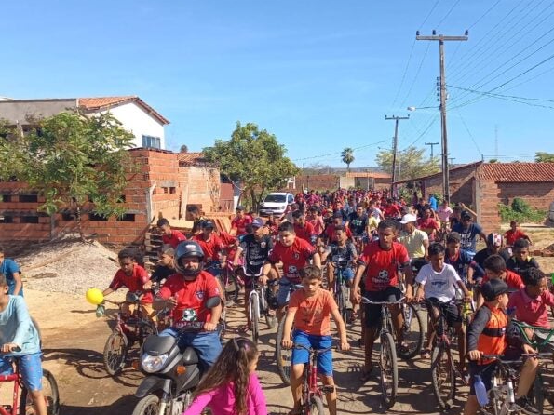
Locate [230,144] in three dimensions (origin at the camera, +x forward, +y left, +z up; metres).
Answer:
(43.73, 3.56, 4.84)

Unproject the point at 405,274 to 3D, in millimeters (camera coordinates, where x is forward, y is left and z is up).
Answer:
(7146, -1676, -869)

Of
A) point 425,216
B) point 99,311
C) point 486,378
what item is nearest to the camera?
point 486,378

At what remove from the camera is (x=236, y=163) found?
41.5 meters

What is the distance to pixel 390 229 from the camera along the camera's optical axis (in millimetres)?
7117

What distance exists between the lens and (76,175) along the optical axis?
51.9 feet

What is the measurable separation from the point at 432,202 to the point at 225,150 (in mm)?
23624

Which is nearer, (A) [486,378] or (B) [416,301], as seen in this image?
(A) [486,378]

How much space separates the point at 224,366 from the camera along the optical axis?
3595 mm

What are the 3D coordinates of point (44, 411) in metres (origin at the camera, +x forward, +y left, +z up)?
(5.36, 2.20, -1.94)

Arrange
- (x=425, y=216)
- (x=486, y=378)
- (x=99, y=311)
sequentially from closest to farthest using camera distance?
(x=486, y=378) < (x=99, y=311) < (x=425, y=216)

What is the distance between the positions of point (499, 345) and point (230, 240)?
802 cm

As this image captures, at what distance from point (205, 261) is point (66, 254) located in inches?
299

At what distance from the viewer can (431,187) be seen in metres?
41.3

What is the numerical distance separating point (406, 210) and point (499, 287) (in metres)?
14.7

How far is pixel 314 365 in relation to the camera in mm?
5210

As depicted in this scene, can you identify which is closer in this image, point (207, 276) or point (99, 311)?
point (207, 276)

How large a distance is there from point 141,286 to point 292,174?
119 ft

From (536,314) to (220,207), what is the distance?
27.2m

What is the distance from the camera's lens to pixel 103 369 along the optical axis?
26.2 ft

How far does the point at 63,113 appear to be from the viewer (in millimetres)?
15949

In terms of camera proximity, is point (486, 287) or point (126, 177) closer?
point (486, 287)

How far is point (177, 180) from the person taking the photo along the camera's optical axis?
1923 centimetres
